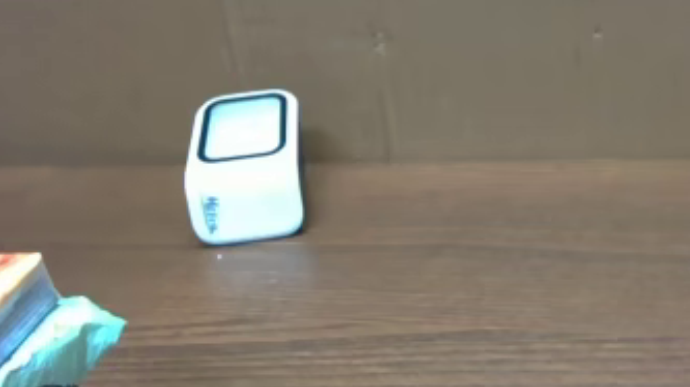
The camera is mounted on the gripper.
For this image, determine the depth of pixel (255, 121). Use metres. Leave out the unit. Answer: 0.577
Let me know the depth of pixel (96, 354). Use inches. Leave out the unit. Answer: 11.3
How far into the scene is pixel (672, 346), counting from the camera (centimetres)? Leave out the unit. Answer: 36.4
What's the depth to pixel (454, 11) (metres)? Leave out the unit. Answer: 0.580
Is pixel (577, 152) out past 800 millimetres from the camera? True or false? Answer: false
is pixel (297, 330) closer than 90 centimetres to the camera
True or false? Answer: true
